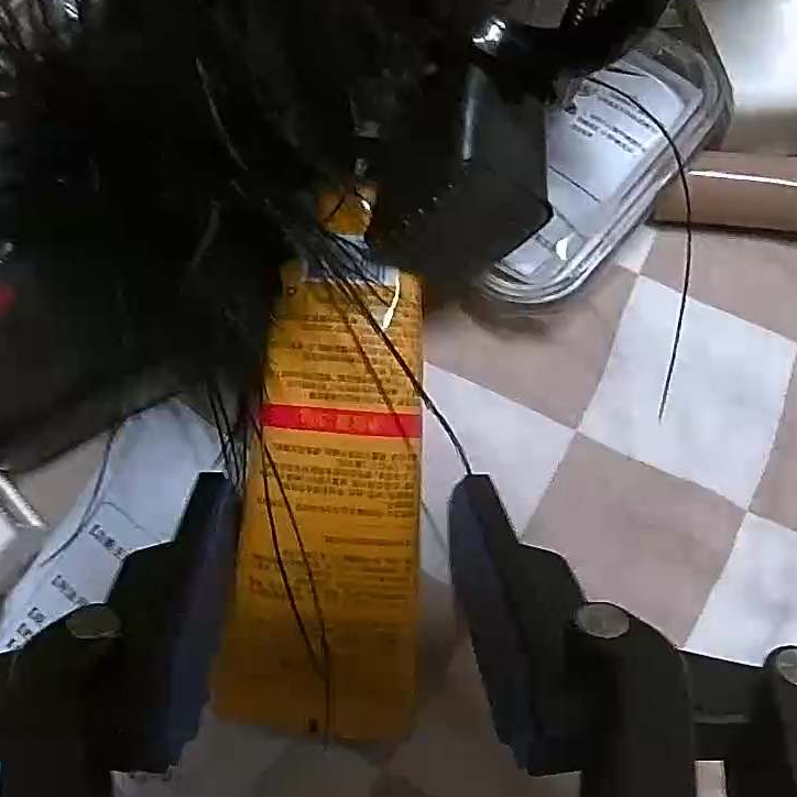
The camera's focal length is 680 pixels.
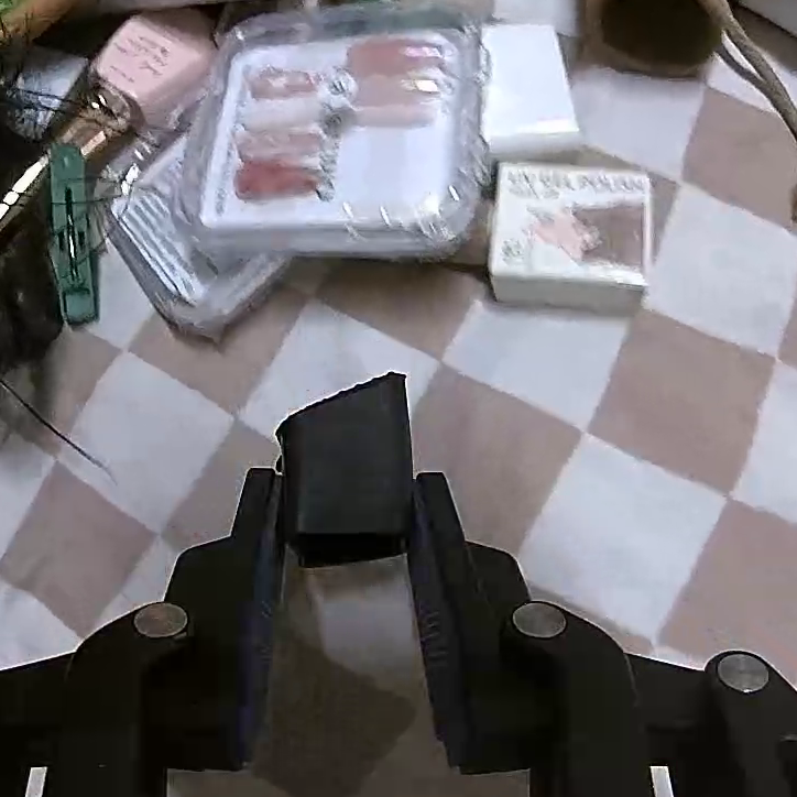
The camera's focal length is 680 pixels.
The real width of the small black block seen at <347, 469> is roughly 0.8 in.
